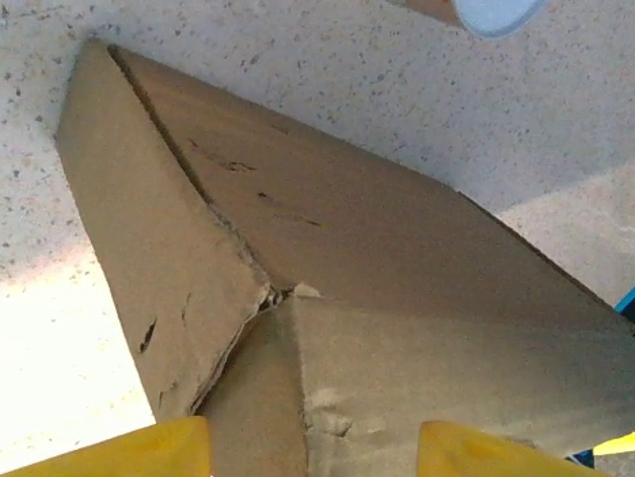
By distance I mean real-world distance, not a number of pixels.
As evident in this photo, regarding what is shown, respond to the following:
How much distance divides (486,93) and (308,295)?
304 mm

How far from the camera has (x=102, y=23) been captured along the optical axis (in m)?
0.214

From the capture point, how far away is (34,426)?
300 mm

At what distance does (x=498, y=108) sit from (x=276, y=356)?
334mm

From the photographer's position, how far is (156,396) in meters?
0.131

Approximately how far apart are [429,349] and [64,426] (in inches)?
10.44

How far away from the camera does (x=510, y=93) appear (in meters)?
0.388

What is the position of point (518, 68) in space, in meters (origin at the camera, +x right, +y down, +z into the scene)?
(0.143, -0.120, 0.378)

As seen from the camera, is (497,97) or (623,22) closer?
(497,97)

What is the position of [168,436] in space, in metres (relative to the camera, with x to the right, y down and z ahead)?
(-0.023, 0.030, 0.079)

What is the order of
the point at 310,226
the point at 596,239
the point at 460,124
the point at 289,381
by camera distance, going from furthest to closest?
the point at 596,239
the point at 460,124
the point at 310,226
the point at 289,381

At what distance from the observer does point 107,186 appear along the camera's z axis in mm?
175

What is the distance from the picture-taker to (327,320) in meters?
0.118

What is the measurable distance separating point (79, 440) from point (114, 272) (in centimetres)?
22.2

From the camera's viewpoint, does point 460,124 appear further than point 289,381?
Yes

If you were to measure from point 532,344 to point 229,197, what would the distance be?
123 millimetres

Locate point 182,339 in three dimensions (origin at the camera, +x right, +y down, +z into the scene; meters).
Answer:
(-0.032, 0.024, 0.125)

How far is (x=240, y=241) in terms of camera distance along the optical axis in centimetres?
12.1

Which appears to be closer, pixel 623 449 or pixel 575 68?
pixel 623 449

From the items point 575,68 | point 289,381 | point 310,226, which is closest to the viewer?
point 289,381

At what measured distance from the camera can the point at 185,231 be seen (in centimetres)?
13.2

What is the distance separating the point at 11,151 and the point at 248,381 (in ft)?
0.559

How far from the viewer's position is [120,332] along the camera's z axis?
30.1cm
